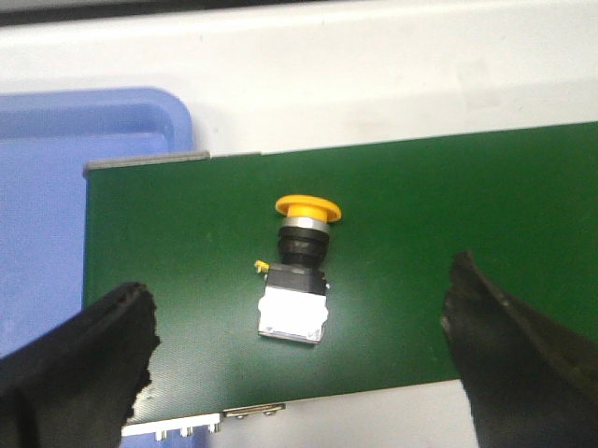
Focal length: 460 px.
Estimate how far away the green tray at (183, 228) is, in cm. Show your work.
Physical size ≈ 14.5 cm
Edges: (335, 148), (358, 390)
Size in pixels = √((358 - 335)² + (390 - 148)²) = 243 px
Depth = focal length · physical size / size in pixels = 460 · 14.5 / 243 = 27.4 cm
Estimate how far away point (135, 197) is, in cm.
28.2
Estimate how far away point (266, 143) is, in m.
0.370
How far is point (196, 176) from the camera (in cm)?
28.8
